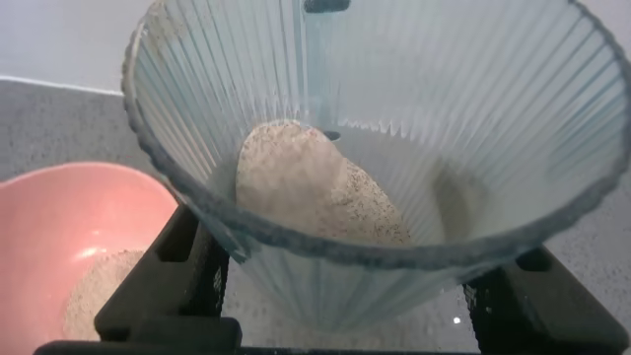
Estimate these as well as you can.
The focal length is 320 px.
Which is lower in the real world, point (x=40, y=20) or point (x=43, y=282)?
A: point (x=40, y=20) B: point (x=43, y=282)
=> B
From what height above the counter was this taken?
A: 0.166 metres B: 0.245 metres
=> B
